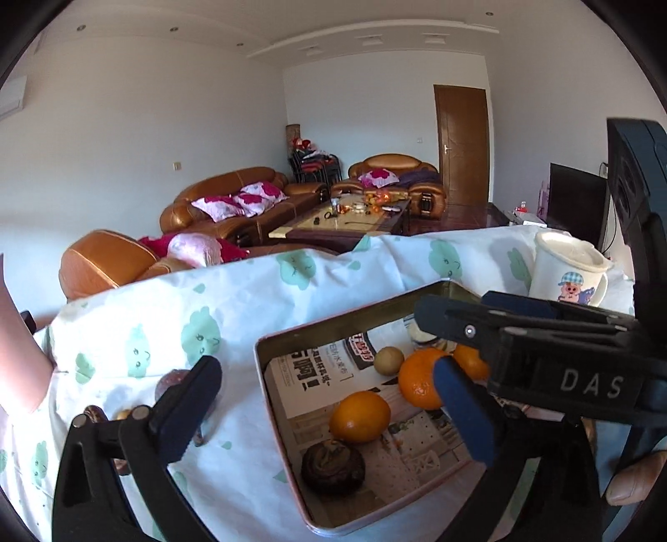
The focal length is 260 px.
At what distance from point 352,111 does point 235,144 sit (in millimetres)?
2029

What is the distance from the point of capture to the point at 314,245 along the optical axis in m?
1.526

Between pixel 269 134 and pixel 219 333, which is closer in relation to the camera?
pixel 219 333

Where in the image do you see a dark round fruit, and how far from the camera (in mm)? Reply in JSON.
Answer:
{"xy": [332, 467], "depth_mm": 117}

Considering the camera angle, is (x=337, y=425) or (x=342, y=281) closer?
(x=337, y=425)

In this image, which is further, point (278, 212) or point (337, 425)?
point (278, 212)

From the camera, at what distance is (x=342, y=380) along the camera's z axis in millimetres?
200

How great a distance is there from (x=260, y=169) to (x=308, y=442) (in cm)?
359.0

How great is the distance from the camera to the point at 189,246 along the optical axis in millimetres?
1151

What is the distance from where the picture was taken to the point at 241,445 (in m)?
0.152

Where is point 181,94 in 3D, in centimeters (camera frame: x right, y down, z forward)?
(-164.6, -217.1, 194.0)

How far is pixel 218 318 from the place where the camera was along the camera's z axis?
0.787 ft

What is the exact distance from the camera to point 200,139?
7.869ft

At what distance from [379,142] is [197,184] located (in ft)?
9.544

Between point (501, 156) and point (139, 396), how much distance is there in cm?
438.2

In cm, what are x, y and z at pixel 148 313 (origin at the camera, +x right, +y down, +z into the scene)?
(-20.3, 3.2, 23.9)

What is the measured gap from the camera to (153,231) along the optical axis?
208.8 centimetres

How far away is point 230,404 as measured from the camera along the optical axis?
0.186 meters
